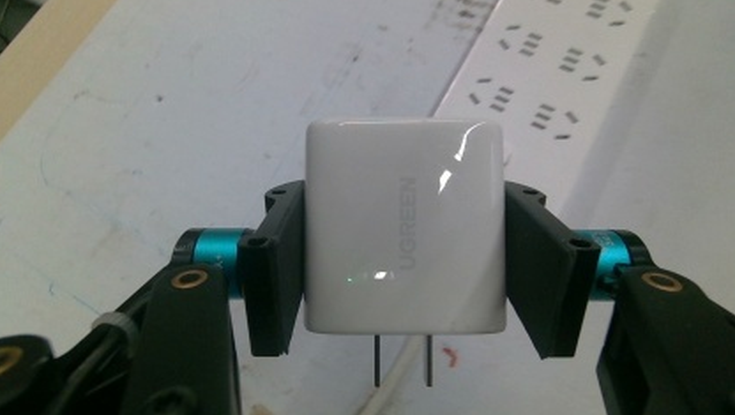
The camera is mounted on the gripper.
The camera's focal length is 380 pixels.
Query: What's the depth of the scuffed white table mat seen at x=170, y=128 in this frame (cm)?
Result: 27.6 cm
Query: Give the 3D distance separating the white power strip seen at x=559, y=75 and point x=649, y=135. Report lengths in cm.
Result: 7.3 cm
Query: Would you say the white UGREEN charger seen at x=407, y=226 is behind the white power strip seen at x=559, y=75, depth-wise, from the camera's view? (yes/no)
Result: No
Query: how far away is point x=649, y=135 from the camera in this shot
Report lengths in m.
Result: 0.239 m
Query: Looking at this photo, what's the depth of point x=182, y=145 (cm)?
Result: 27.1 cm
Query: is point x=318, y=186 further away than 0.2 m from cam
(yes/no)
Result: No
